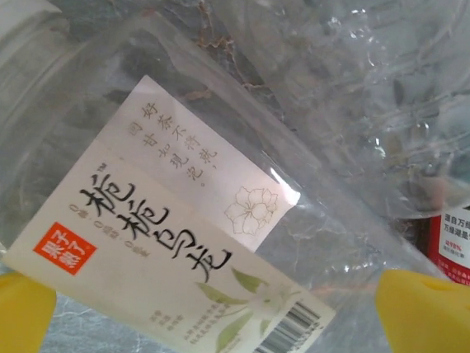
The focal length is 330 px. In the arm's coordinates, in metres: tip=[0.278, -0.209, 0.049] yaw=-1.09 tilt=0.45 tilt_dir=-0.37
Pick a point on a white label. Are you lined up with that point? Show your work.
White label: at (458, 232)
Spot straight below the gripper: (214, 284)
Gap right in the picture ≈ 0.103 m
Gap up in the picture ≈ 0.001 m
Picture right, in the arm's axes = (cos(yaw), sin(yaw)) = (cos(-1.09), sin(-1.09)) = (0.462, -0.887)
Picture up, in the arm's axes = (-sin(yaw), cos(yaw)) = (0.887, 0.462)
Move = gap right × picture right + gap up × picture up = 0.103 × (0.462, -0.887) + 0.001 × (0.887, 0.462) = (0.048, -0.091) m
New position = tip + move = (0.278, -0.209) + (0.048, -0.091) = (0.326, -0.300) m
Length of the move = √(0.048² + (-0.091)²) = 0.103 m
Lined up (within 0.02 m)? 0.103 ≥ 0.02, so no
